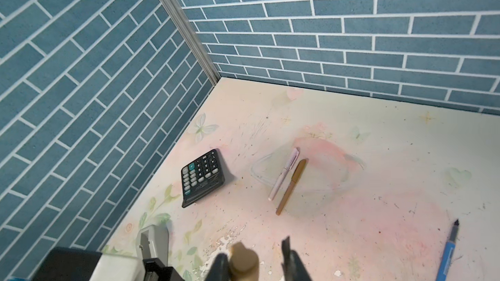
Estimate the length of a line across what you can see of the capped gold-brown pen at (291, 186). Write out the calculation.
True size ≈ 13.9 cm
Edge pixels: (278, 215), (304, 159)
Size in the image = √((304 − 278)² + (215 − 159)²) = 62 px
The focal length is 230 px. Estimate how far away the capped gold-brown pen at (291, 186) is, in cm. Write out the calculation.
Depth = focal length × true size / size in the image = 230 × 13.9 / 62 = 51.6 cm
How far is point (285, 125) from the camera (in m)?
0.657
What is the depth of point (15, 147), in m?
0.498
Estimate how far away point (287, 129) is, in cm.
64.8
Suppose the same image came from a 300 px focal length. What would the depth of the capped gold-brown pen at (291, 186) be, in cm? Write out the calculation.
Depth = focal length × true size / size in the image = 300 × 13.9 / 62 = 67.3 cm
